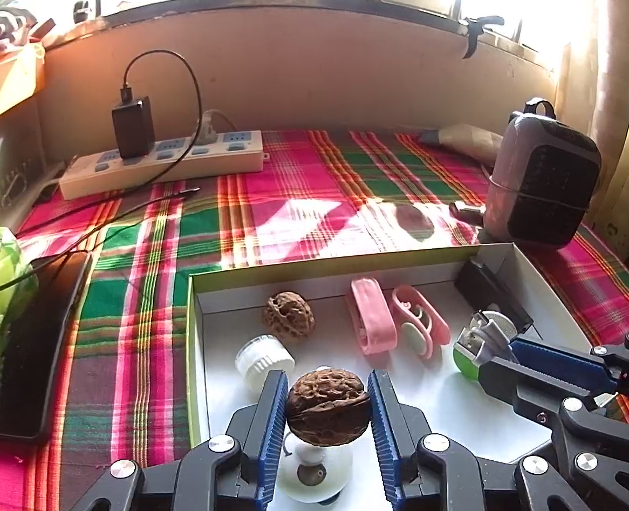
* **measured depth of the white cap at (264, 355) (centimeters):** 15.5
* **the white box at (551, 301) to the brown walnut at (328, 407) dist (centimeters):** 19.2
* **the white box at (551, 301) camera distance (centimeters):** 19.4
* **camera range to the plaid tablecloth at (306, 220) (centimeters):** 28.9
* **farthest of the charger at (132, 128) and the brown walnut at (328, 407):** charger
* **pixel (608, 230) camera range (centimeters):** 39.8
* **pixel (203, 193) depth from viewpoint (centimeters):** 31.7
